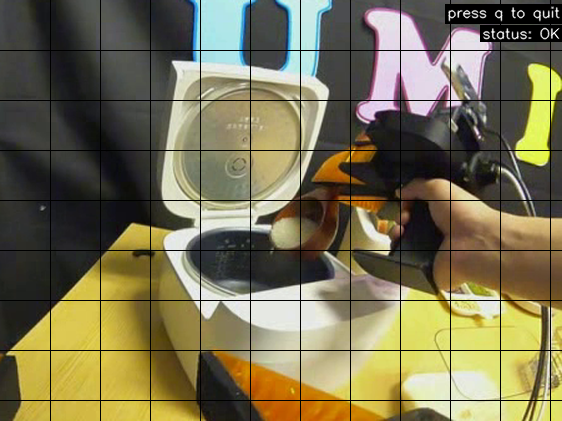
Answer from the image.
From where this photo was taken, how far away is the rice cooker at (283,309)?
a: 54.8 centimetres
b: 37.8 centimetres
b
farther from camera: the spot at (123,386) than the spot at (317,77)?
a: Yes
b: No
b
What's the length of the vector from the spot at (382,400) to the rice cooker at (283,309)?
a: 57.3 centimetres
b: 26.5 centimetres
b
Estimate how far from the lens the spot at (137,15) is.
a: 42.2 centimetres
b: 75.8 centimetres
b
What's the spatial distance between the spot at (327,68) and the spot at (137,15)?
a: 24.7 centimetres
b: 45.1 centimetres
b
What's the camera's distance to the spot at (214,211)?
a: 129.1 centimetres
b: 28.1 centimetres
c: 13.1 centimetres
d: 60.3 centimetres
d
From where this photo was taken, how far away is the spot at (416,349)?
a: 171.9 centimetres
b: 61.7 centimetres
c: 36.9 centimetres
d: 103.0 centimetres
b
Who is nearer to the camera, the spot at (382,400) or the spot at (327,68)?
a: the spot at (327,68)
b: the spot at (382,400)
b
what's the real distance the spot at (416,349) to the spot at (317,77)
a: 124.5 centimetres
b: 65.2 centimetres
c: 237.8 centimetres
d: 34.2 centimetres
b
